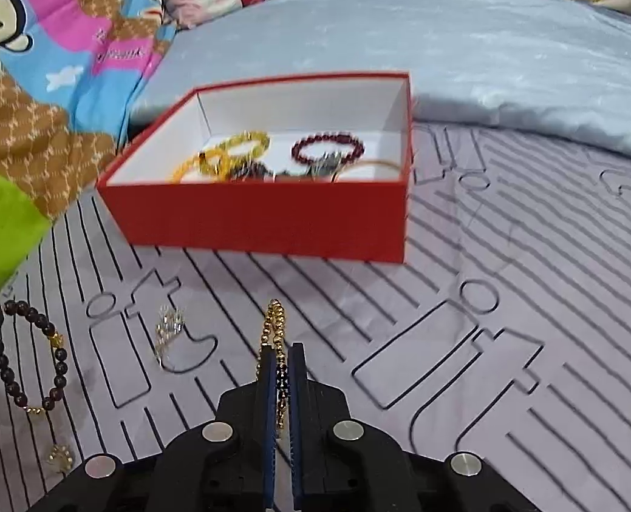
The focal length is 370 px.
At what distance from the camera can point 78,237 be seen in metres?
0.315

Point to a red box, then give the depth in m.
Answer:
(257, 216), 0.237 m

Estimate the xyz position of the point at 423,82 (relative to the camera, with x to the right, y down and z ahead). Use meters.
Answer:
(0.120, -0.187, 0.366)

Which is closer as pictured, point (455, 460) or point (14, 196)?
point (455, 460)

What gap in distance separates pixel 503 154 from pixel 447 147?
2.16 inches

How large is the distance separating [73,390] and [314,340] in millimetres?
168

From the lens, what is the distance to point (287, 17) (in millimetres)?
668

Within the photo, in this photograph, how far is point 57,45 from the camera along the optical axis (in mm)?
450

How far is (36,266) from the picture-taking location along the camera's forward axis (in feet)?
0.971

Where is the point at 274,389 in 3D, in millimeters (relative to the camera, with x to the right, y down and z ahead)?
(-11, 36, 96)

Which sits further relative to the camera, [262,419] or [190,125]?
[190,125]

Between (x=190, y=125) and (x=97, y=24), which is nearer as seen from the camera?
(x=190, y=125)

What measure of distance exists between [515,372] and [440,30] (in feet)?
1.832

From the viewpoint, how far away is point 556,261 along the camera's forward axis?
22.5 cm

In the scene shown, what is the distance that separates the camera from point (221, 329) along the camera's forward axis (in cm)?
22.7

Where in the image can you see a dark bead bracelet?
[30,361]

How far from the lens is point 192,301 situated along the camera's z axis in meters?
0.246

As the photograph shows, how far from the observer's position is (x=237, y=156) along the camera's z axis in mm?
361

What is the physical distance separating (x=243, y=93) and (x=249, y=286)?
0.226 m
